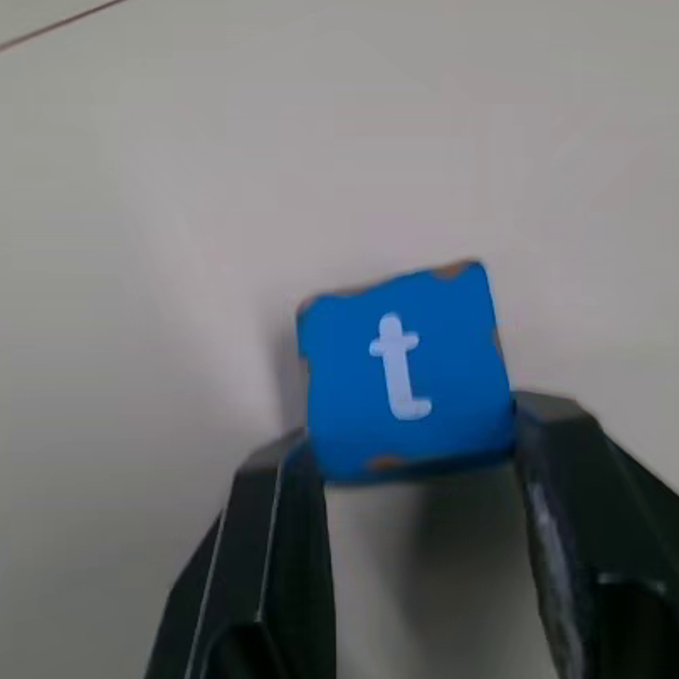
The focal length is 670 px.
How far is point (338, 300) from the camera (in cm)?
10.8
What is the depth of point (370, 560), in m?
0.10
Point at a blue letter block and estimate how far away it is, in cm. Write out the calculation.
Position in the image: (404, 357)
Endpoints: (309, 397), (501, 356)
Size in the image = sqrt((501 - 309)**2 + (397 - 356)**2) = 196 px
Real size ~ 3.0 cm
Distance from the camera = focal length * real size / size in the image = 670 * 3.0 / 196 = 10.3 cm
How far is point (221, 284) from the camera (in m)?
0.12
